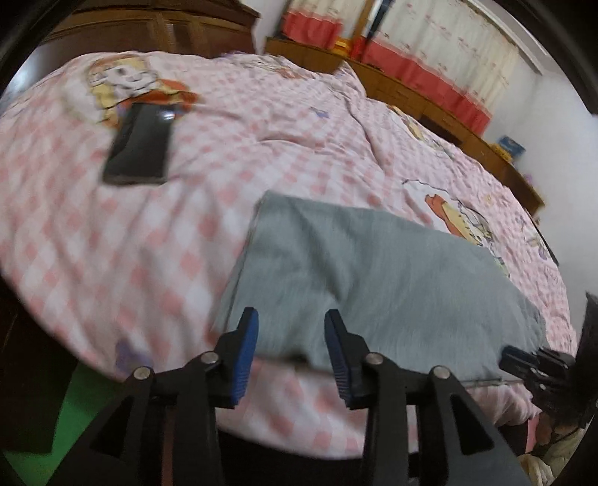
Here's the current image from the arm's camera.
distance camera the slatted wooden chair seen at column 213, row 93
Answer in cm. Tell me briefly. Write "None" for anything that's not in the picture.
None
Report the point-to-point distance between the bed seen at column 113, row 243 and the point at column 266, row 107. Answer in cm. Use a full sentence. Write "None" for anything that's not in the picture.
The vector from the bed seen at column 113, row 243 to the point at column 266, row 107 has a length of 37.3 centimetres.
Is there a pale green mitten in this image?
No.
